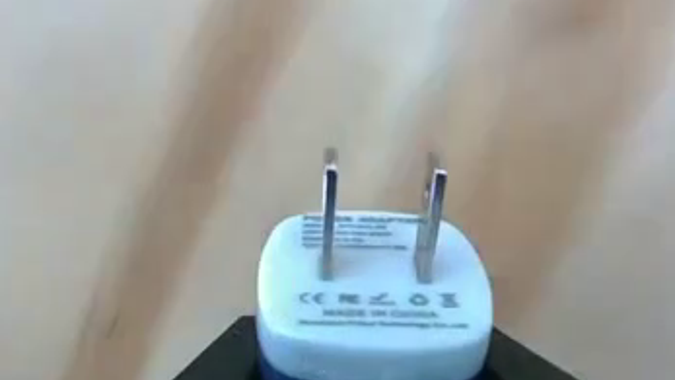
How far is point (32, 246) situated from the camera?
12.2cm

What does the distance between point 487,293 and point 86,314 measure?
0.279 feet

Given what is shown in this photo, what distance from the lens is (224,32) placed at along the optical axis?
116 mm

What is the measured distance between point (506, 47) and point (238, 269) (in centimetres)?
6.5

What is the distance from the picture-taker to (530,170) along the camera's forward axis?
12.2 centimetres

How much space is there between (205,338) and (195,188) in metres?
0.031

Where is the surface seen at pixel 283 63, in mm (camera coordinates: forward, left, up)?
(117, 10, 23)

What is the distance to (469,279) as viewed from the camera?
0.079 metres

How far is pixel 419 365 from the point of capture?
7.0 cm

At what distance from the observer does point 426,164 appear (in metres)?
0.120

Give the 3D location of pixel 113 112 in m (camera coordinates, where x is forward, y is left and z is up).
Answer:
(0.117, 0.042, 0.015)

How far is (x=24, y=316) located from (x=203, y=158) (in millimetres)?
50

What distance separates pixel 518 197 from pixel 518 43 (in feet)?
0.093

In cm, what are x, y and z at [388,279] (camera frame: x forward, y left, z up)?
(7.7, -0.6, -1.1)

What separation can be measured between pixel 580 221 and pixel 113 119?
3.60 inches

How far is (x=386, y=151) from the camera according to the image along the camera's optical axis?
0.395 feet

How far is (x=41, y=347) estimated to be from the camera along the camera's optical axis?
0.412ft

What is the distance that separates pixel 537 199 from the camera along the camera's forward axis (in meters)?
0.123
